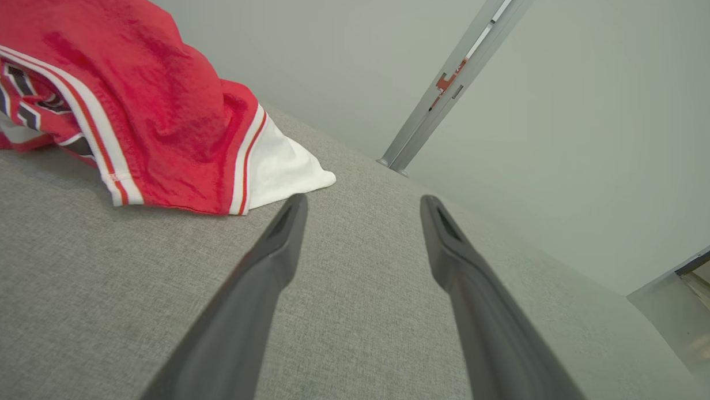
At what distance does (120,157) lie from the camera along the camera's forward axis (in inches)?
7.10

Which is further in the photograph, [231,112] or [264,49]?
[264,49]

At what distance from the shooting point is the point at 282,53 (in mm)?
633

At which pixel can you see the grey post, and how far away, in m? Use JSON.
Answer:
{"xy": [476, 45], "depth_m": 0.590}

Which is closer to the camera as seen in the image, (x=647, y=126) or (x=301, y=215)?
(x=301, y=215)

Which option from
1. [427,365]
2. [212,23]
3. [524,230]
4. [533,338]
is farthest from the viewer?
[524,230]

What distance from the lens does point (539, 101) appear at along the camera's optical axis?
634mm

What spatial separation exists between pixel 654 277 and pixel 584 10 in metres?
0.911

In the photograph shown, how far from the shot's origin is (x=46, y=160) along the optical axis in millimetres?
192

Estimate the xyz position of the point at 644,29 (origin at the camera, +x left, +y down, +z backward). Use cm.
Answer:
(-59.5, -35.0, -52.4)

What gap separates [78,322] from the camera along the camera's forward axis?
14.3 centimetres

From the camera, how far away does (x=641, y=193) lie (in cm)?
73.1

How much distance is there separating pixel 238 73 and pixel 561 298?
30.93 inches

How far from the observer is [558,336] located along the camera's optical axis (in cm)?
33.0

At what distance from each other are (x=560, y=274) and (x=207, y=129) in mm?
570

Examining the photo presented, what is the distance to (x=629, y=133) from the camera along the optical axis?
2.121ft

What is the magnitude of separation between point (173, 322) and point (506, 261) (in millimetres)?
400

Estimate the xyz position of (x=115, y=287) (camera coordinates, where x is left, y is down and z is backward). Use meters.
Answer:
(0.141, 0.052, -0.161)
